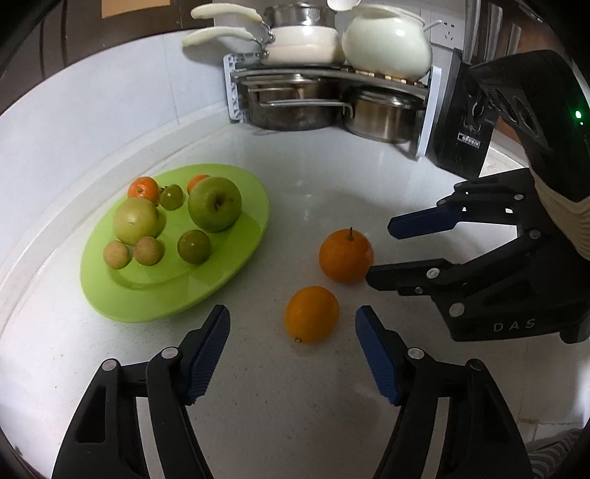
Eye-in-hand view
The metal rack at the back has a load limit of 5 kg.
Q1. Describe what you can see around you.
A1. A white kitchen counter holds a green plate with several fruits on it, and two orange fruits sit off the plate near the black gripper jaws. Another black gripper reaches in from the right. Pots and pans are stacked on and under a metal rack at the back.

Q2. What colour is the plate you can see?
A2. The plate is bright green.

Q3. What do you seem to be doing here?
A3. Picking up fruit from the counter.

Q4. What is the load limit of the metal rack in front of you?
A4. 5 kg

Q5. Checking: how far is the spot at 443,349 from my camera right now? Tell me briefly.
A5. Looks like 13.0 cm.

